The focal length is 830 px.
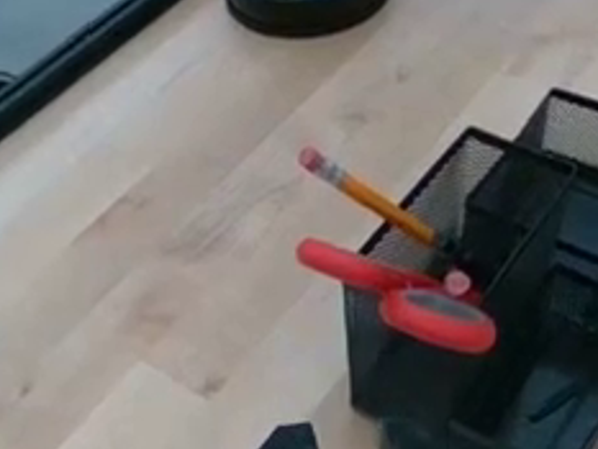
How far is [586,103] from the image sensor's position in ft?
1.51

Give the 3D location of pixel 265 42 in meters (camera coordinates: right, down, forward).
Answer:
(-0.025, -0.130, 0.616)

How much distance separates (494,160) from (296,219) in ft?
0.48

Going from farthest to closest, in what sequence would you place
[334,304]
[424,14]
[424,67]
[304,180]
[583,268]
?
[424,14] > [424,67] > [304,180] > [334,304] > [583,268]

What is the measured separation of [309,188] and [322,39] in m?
0.15

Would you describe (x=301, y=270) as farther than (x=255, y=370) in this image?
Yes

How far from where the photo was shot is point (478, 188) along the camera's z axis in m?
0.39

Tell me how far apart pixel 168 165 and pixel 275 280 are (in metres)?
0.12

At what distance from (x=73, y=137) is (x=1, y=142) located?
5.1cm

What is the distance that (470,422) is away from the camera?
1.237 ft

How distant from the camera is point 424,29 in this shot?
60.8 cm

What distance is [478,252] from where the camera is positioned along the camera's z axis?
417 millimetres

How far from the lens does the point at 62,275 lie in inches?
18.77

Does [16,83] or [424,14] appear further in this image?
[424,14]

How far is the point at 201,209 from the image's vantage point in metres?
0.50

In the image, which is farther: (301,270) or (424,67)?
(424,67)

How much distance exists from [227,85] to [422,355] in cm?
30.1

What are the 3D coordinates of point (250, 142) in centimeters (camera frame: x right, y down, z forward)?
(-3.2, -5.2, 54.1)

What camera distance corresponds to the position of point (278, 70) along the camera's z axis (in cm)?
59.2

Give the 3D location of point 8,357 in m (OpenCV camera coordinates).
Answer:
(-0.157, 0.072, 0.438)

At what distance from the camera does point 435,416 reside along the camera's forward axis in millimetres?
362

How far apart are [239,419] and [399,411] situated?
79mm

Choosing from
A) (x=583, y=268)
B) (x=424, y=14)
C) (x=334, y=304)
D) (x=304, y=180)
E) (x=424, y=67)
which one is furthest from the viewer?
(x=424, y=14)
